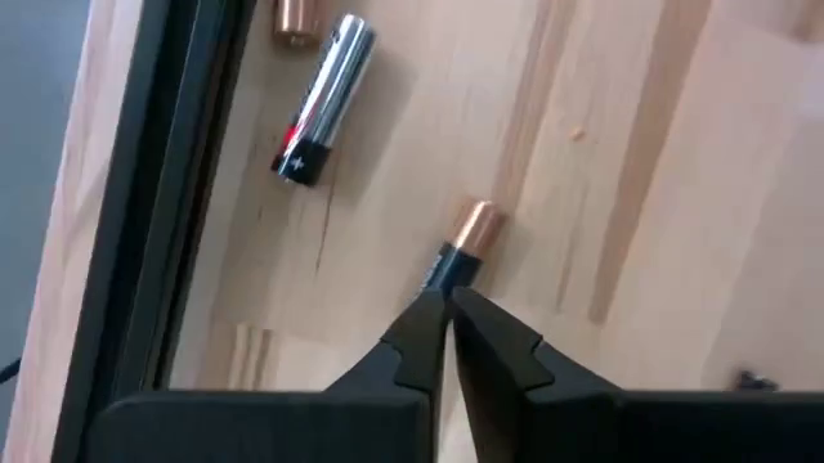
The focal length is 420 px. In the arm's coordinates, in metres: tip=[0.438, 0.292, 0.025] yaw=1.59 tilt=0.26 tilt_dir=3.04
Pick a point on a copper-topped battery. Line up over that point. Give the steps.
Copper-topped battery: pixel (466, 246)
Going straight down, the gripper lands at: (443, 285)
Gap right in the image ≈ 0.007 m
Gap up in the image ≈ 0.014 m
Image right, in the arm's axes = (cos(yaw), sin(yaw)) = (cos(1.59), sin(1.59)) = (-0.019, 1.000)
Image up, in the arm's axes = (-sin(yaw), cos(yaw)) = (-1.000, -0.019)
Move = gap right * image right + gap up * image up = 0.007 * (-0.019, 1.000) + 0.014 * (-1.000, -0.019) = (-0.014, 0.007) m
Goal = tip + move = (0.438, 0.292) + (-0.014, 0.007) = (0.424, 0.299) m
Length of the move = sqrt((-0.014)^2 + 0.007^2) = 0.016 m
Lined up before moving (within 0.02 m)? 0.016 < 0.02, so yes
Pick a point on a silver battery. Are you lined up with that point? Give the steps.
Silver battery: pixel (322, 95)
Going straight down, the gripper lands at: (443, 285)
Gap right in the image ≈ -0.035 m
Gap up in the image ≈ 0.057 m
Image right, in the arm's axes = (cos(yaw), sin(yaw)) = (cos(1.59), sin(1.59)) = (-0.019, 1.000)
Image up, in the arm's axes = (-sin(yaw), cos(yaw)) = (-1.000, -0.019)
Move = gap right * image right + gap up * image up = -0.035 * (-0.019, 1.000) + 0.057 * (-1.000, -0.019) = (-0.056, -0.036) m
Goal = tip + move = (0.438, 0.292) + (-0.056, -0.036) = (0.382, 0.256) m
Length of the move = sqrt((-0.056)^2 + (-0.036)^2) = 0.067 m
Lined up (within 0.02 m)? 0.067 >= 0.02, so no
